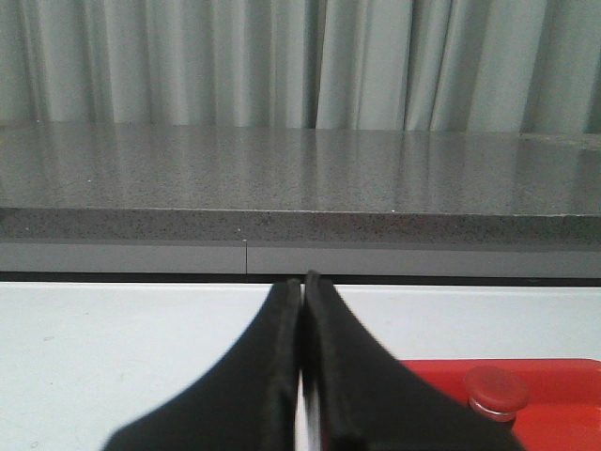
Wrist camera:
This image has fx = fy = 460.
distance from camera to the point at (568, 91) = 100.1 cm
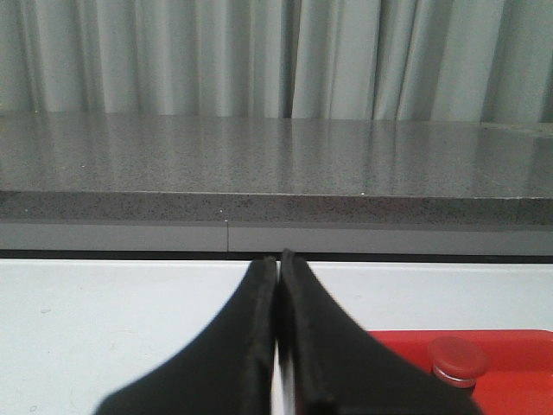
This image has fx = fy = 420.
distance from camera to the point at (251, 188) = 56.2 cm
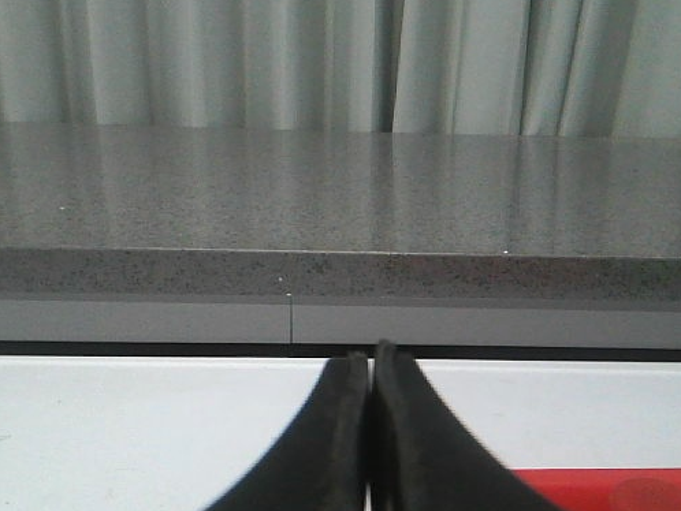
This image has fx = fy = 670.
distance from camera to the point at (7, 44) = 103.0 cm
